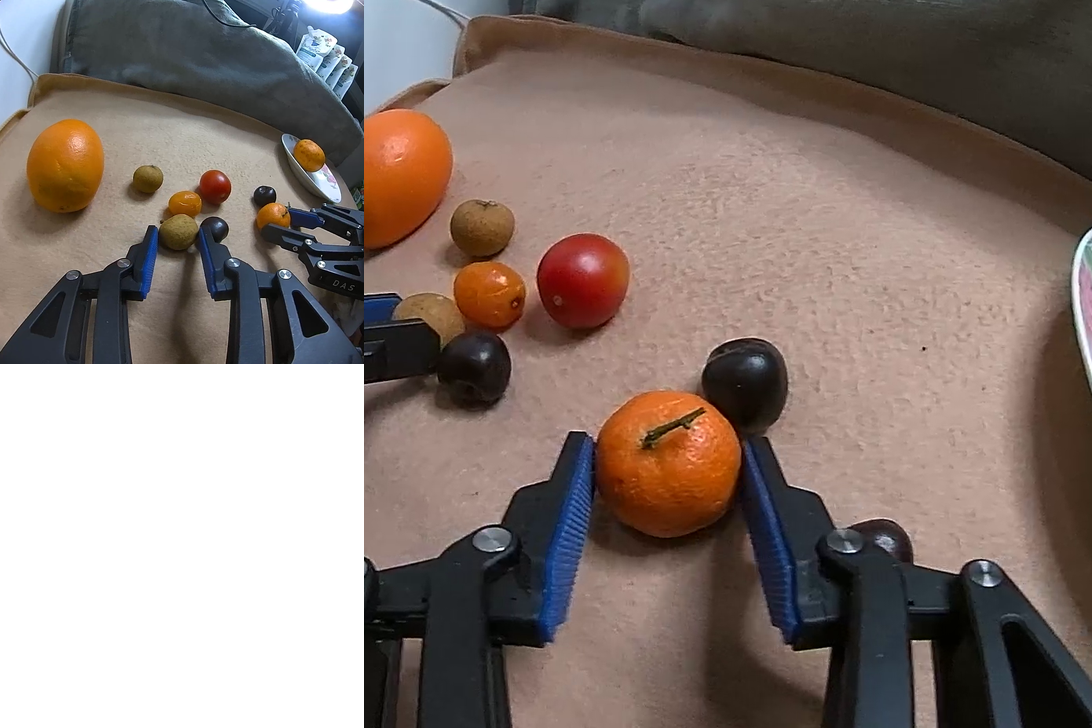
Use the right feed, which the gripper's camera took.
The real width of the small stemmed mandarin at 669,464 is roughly 3.4 cm.
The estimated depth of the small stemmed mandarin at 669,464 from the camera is 10.4 cm.
